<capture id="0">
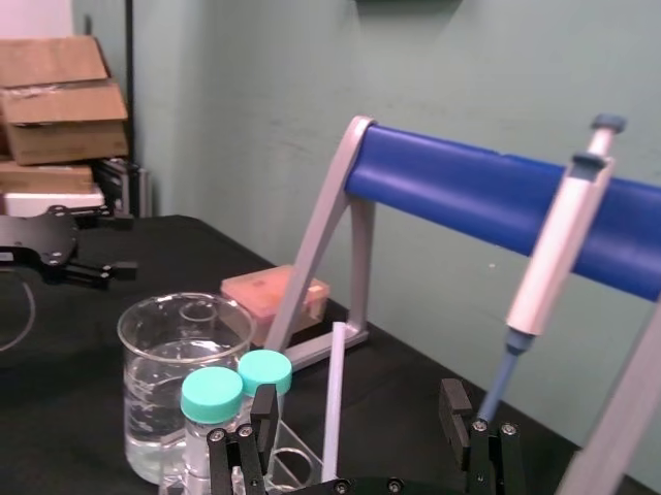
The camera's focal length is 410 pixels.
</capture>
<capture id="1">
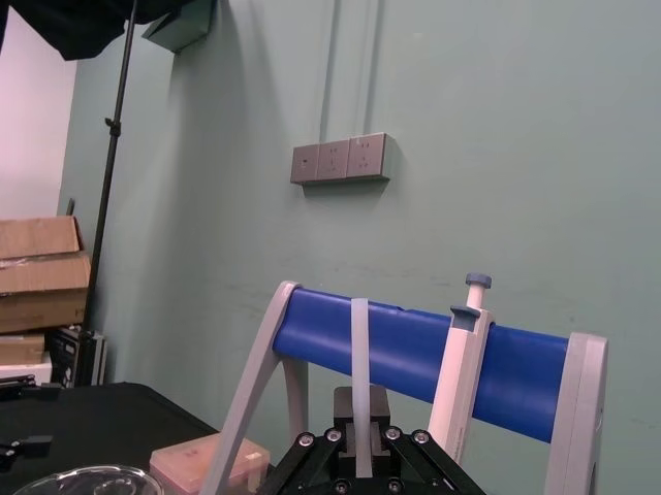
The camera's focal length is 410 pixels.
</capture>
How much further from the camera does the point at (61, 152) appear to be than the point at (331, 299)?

6.5 ft

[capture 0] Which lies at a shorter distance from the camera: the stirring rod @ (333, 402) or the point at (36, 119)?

the stirring rod @ (333, 402)

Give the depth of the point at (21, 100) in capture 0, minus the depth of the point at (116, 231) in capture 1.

-0.9 ft

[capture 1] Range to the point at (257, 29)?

3.9 ft

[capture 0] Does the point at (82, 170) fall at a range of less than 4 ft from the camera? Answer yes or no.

no

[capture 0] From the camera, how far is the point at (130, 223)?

1.5 ft

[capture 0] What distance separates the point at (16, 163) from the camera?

5.3 ft

